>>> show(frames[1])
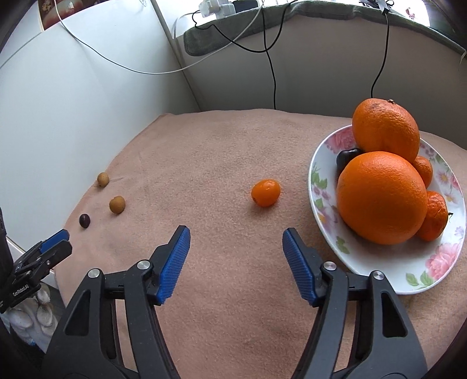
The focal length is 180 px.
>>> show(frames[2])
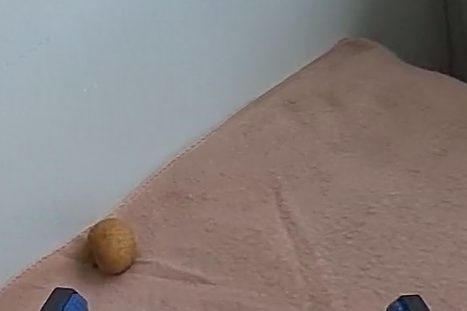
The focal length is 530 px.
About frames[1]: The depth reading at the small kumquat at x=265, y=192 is 162 millimeters.
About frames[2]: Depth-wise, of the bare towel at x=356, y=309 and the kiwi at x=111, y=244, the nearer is the bare towel.
